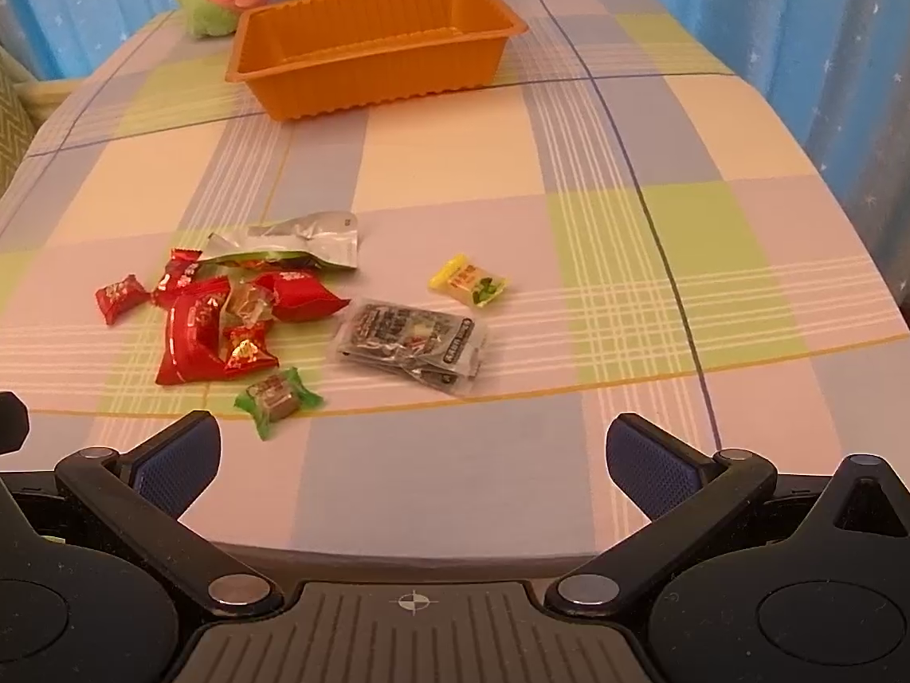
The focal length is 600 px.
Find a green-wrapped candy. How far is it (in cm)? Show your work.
Location: (276, 398)
Opposite edges: (251, 417), (303, 382)
Span in pixels = √((303 − 251)² + (417 − 382)²) = 63 px
Real span ≈ 3.6 cm
Depth = focal length × real span / span in pixels = 600 × 3.6 / 63 = 34.3 cm
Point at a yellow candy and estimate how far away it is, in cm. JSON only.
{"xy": [468, 281], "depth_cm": 37.2}
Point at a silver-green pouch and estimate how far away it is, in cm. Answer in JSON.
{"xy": [291, 242], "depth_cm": 40.6}
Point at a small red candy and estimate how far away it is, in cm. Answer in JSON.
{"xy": [120, 294], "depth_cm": 39.8}
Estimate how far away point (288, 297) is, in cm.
36.0
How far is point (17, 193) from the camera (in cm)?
55.5
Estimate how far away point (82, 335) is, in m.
0.395
